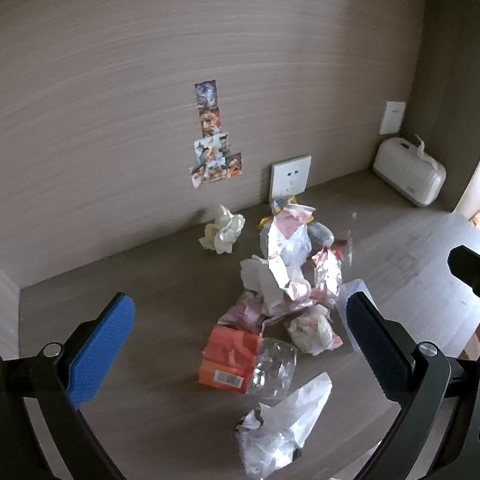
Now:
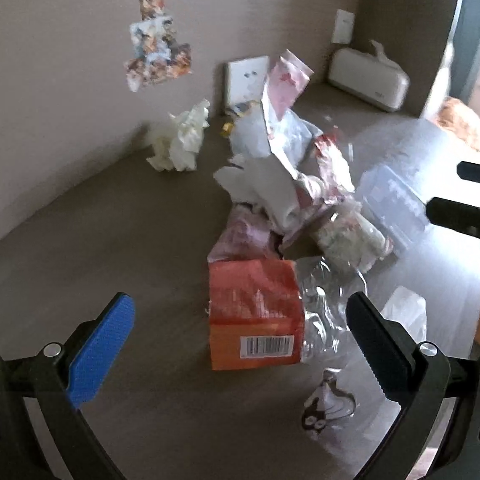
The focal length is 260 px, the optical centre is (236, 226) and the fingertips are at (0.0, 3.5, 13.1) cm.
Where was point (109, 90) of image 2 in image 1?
[175, 183]
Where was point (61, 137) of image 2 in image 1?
[139, 212]
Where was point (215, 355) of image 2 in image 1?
[201, 375]
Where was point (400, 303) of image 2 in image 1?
[311, 387]
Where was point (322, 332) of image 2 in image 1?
[263, 382]
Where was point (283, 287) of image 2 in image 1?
[248, 351]
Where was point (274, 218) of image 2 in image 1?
[265, 306]
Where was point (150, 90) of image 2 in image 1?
[208, 186]
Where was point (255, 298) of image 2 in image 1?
[230, 352]
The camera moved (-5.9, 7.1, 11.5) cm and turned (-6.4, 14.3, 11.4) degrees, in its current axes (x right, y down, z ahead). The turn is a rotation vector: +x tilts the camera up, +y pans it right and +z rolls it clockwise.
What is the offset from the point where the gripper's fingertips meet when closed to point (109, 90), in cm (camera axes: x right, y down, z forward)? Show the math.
In image 1: (175, 183)
Lens distortion: too large to triangulate
Depth: about 22.2 cm
Right of the camera: about -13.4 cm
Down from the camera: about -14.3 cm
Offset = (right, down, depth) - fingertips = (-13.4, -14.3, 22.2) - (0.0, 3.5, 13.1) = (-13.4, -17.8, 9.1) cm
Between the fingers? no
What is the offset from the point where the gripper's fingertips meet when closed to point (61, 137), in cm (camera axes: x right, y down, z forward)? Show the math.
In image 1: (139, 212)
Lens distortion: too large to triangulate
Depth: about 21.4 cm
Right of the camera: about -18.3 cm
Down from the camera: about -9.3 cm
Offset = (right, down, depth) - fingertips = (-18.3, -9.3, 21.4) - (0.0, 3.5, 13.1) = (-18.3, -12.8, 8.3) cm
Between the fingers? no
